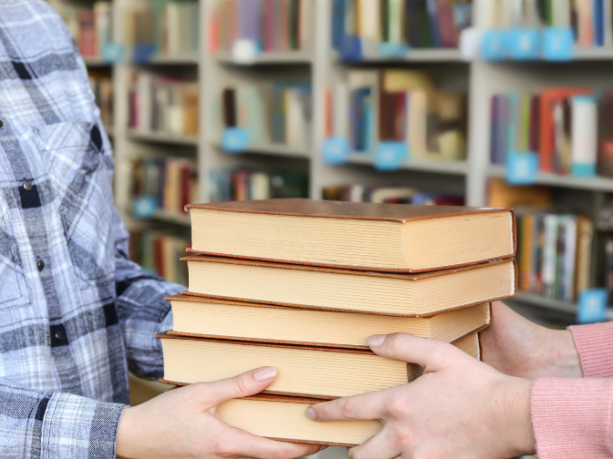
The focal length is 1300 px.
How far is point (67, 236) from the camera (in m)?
1.16
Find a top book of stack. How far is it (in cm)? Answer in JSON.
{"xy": [353, 234], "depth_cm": 96.1}
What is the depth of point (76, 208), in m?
1.18
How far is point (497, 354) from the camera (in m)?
1.17
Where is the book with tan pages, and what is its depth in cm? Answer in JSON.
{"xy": [351, 285], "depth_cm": 96.4}
